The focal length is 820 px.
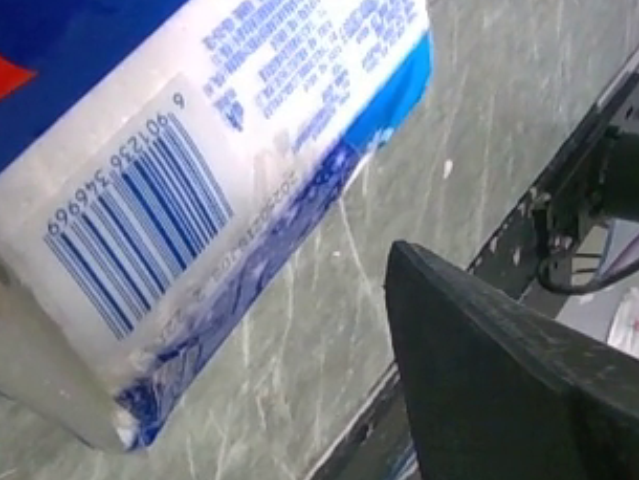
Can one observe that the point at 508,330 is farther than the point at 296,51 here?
No

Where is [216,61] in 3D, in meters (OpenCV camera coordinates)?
(-0.017, -0.029, 0.132)

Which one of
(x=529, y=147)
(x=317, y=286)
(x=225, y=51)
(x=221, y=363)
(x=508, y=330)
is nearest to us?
(x=508, y=330)

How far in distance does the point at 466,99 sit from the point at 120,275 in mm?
350

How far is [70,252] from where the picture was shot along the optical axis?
11.5 cm

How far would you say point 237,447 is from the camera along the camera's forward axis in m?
0.344

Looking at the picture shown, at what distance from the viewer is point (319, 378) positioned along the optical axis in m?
0.386

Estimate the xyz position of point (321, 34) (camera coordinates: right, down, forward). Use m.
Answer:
(0.000, -0.038, 0.149)

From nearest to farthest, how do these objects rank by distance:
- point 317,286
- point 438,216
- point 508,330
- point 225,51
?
point 508,330, point 225,51, point 317,286, point 438,216

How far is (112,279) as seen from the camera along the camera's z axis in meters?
0.122

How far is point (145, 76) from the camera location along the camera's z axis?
123 millimetres

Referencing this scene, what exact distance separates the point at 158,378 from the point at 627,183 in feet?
1.705

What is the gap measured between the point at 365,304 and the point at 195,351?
263 millimetres

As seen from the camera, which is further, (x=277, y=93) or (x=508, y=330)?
(x=277, y=93)

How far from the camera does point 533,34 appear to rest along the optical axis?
19.76 inches

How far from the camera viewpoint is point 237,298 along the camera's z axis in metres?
0.152

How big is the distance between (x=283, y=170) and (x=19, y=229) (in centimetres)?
5.4

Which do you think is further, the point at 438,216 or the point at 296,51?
the point at 438,216

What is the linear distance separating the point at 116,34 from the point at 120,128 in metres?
0.015

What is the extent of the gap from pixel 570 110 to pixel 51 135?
51.8cm

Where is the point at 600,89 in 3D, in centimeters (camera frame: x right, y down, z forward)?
(20.1, -11.1, 62.4)

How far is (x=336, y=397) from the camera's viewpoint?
40.2 cm

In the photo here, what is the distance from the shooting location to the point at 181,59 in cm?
12.7
